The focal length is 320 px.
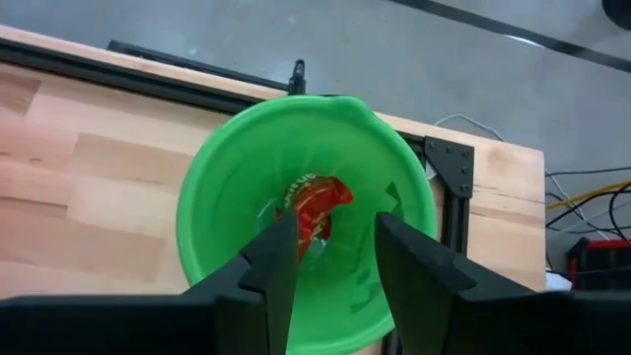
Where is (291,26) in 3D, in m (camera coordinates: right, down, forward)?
(-0.098, -0.636, 1.356)

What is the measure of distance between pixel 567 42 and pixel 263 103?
1.994 metres

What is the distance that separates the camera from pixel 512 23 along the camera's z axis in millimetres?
1564

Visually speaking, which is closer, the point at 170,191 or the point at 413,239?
the point at 413,239

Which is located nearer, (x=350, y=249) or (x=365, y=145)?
(x=365, y=145)

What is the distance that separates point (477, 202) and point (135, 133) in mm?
386

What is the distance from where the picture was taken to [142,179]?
32.2 cm

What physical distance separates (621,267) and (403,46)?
1.199 meters

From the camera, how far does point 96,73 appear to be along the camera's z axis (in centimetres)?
32.8

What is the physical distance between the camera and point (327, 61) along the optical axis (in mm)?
1340

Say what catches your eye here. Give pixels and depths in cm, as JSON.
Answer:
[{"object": "green plastic bucket", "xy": [343, 286], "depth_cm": 27.3}]

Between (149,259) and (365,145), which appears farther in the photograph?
(149,259)

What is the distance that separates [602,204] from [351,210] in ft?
5.529

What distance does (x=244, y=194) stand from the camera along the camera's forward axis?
10.83 inches

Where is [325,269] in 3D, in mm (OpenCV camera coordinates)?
(11, 92, 314)

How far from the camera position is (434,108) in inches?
53.74

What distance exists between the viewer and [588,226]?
1.391 metres

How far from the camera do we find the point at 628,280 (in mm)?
1150
